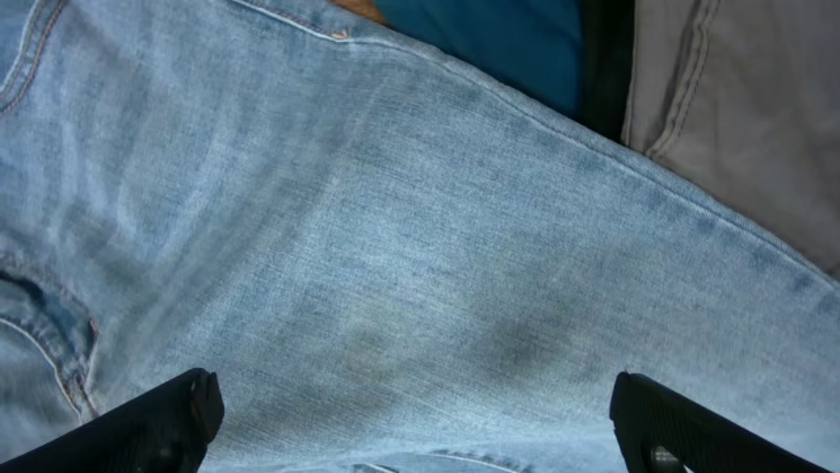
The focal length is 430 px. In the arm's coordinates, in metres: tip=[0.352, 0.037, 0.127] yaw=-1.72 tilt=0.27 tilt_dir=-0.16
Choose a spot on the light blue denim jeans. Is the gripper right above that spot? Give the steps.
Light blue denim jeans: pixel (310, 218)
Spot straight below the gripper: (416, 269)
Error right in the image ≈ -0.053 m
Error up in the image ≈ 0.024 m
Image right, in the arm's axes = (cos(yaw), sin(yaw)) = (cos(-1.72), sin(-1.72)) = (-0.149, -0.989)
Image up, in the arm's axes = (-sin(yaw), cos(yaw)) = (0.989, -0.149)
Move = error right × image right + error up × image up = -0.053 × (-0.149, -0.989) + 0.024 × (0.989, -0.149) = (0.032, 0.049) m
New position = tip + move = (0.352, 0.037) + (0.032, 0.049) = (0.384, 0.086) m
Length of the move = √(0.032² + 0.049²) = 0.059 m
Lined up (within 0.02 m)? 0.059 ≥ 0.02, so no
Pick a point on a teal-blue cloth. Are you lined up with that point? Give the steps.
Teal-blue cloth: pixel (517, 37)
Spot straight below the gripper: (416, 269)
Error right in the image ≈ 0.047 m
Error up in the image ≈ 0.110 m
Image right, in the arm's axes = (cos(yaw), sin(yaw)) = (cos(-1.72), sin(-1.72)) = (-0.149, -0.989)
Image up, in the arm's axes = (-sin(yaw), cos(yaw)) = (0.989, -0.149)
Move = error right × image right + error up × image up = 0.047 × (-0.149, -0.989) + 0.110 × (0.989, -0.149) = (0.102, -0.063) m
New position = tip + move = (0.352, 0.037) + (0.102, -0.063) = (0.454, -0.026) m
Length of the move = √(0.102² + (-0.063)²) = 0.120 m
Lined up (within 0.02 m)? 0.120 ≥ 0.02, so no
